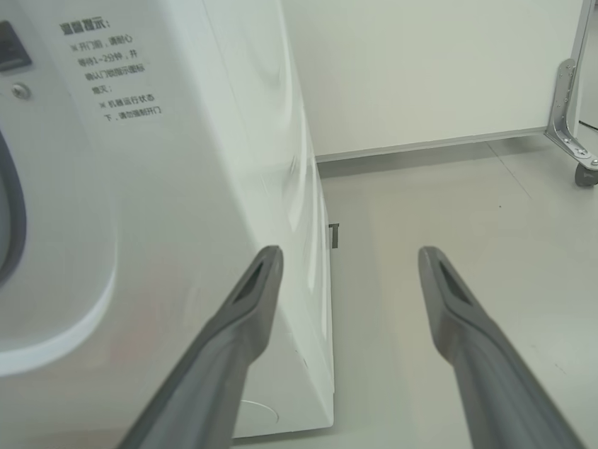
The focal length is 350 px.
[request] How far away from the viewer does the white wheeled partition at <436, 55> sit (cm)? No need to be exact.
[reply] Approximately 66cm.
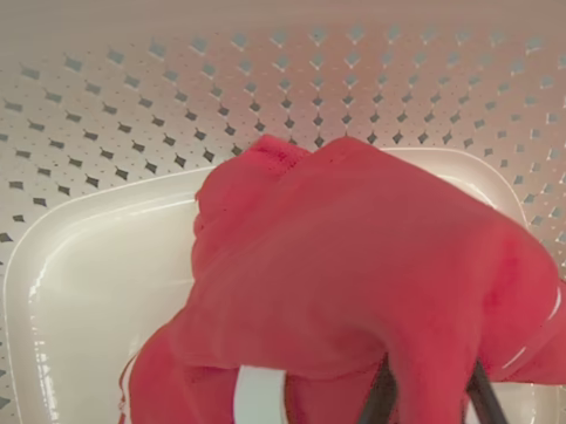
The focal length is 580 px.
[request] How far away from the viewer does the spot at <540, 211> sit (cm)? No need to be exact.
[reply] Approximately 20cm.
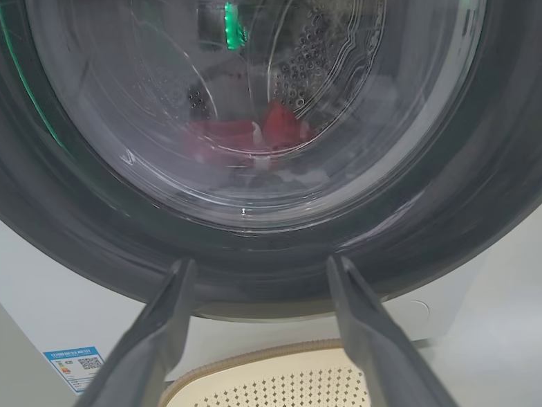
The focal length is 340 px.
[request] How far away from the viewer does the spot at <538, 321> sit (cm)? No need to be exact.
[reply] Approximately 57cm.
